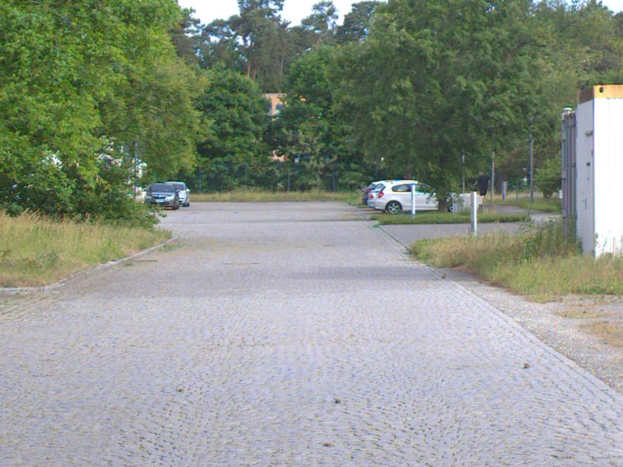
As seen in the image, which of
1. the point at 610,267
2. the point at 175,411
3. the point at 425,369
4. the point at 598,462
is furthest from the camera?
the point at 610,267

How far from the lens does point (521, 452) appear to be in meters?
12.4

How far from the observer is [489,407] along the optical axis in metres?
14.7

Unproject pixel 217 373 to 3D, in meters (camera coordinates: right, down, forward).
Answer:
(-0.73, 1.07, 17.38)

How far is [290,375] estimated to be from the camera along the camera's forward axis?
55.7 feet

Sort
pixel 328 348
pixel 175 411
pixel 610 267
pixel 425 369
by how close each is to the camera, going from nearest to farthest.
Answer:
1. pixel 175 411
2. pixel 425 369
3. pixel 328 348
4. pixel 610 267

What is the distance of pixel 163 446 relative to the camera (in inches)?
504

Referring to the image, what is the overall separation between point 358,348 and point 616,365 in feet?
9.35

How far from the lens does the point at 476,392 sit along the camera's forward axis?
15782 millimetres

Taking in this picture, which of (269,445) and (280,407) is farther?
(280,407)

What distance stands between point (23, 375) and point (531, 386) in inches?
162

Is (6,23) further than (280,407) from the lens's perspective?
Yes

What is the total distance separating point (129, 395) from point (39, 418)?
4.51ft

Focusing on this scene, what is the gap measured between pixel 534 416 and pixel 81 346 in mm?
6986

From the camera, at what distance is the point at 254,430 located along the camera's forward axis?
1351 centimetres

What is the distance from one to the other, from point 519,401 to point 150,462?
3.83 metres

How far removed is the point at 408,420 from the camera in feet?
45.8

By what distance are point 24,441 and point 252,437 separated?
1.34m

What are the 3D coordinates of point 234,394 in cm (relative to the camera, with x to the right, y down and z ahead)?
(-54, 111, 1566)

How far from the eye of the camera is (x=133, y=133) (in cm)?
6191

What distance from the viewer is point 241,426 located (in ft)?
45.0

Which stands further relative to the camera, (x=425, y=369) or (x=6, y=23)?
(x=6, y=23)

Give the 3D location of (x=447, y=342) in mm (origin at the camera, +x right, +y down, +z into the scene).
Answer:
(1253, 996, 20592)
